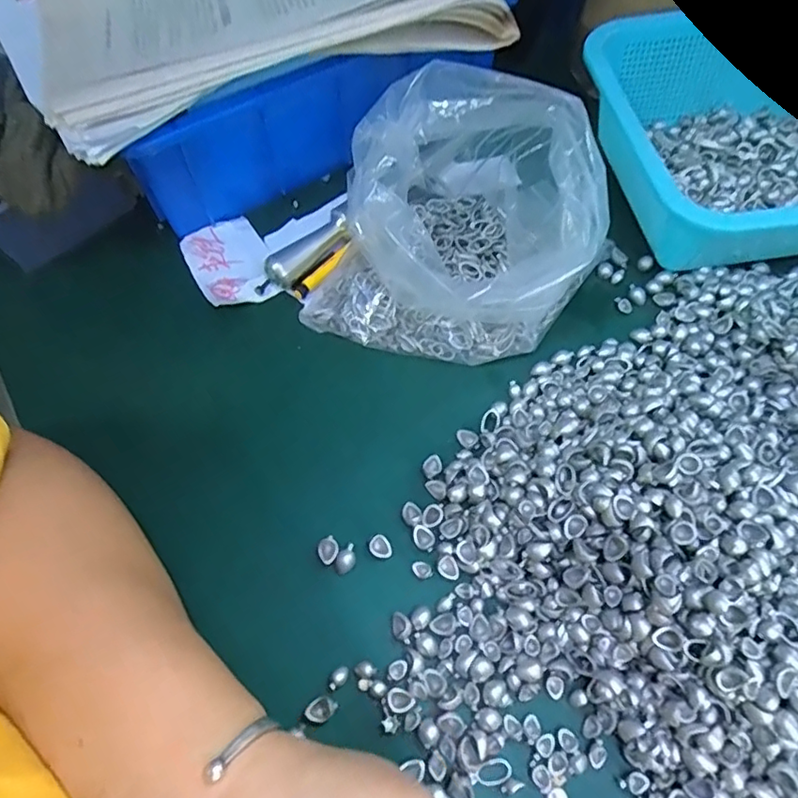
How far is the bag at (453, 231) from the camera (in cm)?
32.9
